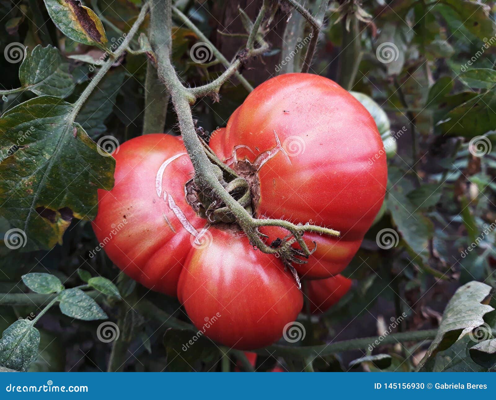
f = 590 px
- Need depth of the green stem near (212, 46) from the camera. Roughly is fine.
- 27 centimetres.
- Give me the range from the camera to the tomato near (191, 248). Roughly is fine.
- 23 centimetres.
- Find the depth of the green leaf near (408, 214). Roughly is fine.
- 32 centimetres.
